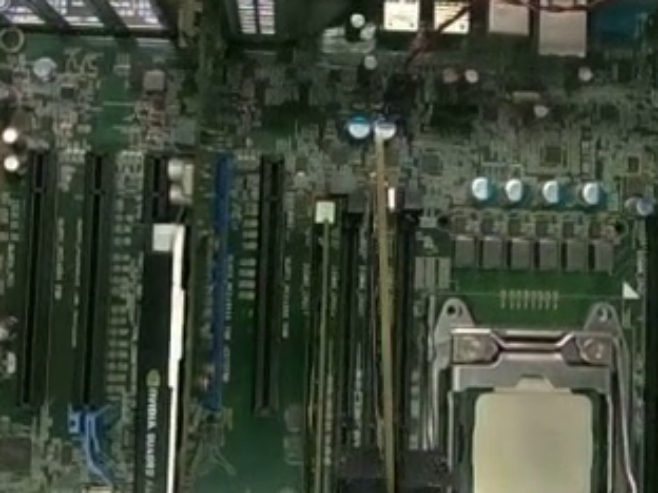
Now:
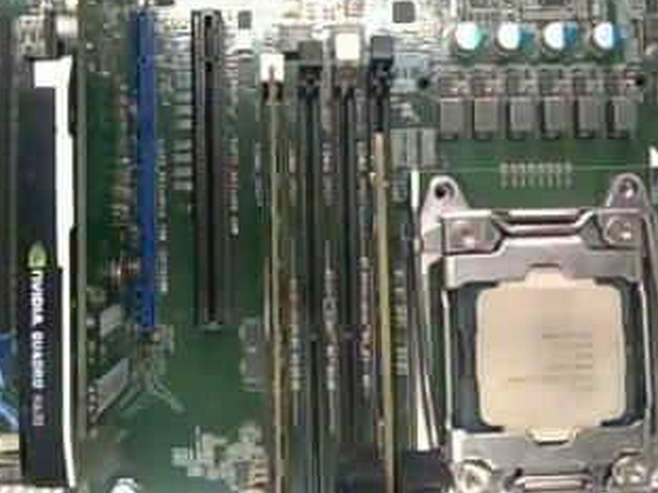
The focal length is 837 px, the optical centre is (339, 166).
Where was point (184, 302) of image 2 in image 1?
[242, 390]
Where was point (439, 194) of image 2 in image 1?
[450, 312]
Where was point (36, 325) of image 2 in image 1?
[151, 429]
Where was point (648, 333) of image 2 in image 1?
[612, 435]
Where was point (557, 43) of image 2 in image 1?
[553, 197]
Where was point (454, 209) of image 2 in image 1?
[462, 326]
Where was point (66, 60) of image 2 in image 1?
[180, 228]
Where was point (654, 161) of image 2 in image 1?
[626, 293]
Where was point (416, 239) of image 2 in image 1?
[430, 349]
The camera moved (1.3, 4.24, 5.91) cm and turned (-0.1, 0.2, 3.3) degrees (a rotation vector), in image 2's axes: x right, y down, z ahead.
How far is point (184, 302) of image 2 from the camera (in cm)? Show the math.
Same point in image 1: (242, 390)
Lens distortion: small
Without the rotation = (242, 390) rotated by (0.1, -0.2, -3.3) degrees = (252, 394)
Shift in y = 394 - 302 = 92 px
Pixels from centre = 394 - 166 = 228 px
Depth = (focal length * move down - pixels from centre * move ahead) / shift = (837 * 4.24 - 228 * 5.91) / 92 = (3548.88 - 1347.48) / 92 = 2201.4 / 92 = 23.9 cm
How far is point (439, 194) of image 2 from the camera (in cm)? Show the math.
Same point in image 1: (450, 312)
Lens distortion: small
Without the rotation = (450, 312) rotated by (0.1, -0.2, -3.3) degrees = (455, 304)
Shift in y = 304 - 194 = 110 px
Pixels from centre = 304 - 166 = 138 px
Depth = (focal length * move down - pixels from centre * move ahead) / shift = (837 * 4.24 - 138 * 5.91) / 110 = (3548.88 - 815.58) / 110 = 2733.3 / 110 = 24.8 cm
